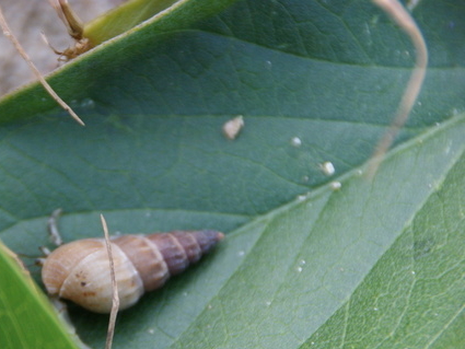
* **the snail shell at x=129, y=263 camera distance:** 12 cm
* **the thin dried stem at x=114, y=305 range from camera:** 11 cm
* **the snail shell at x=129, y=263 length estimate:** 2 cm
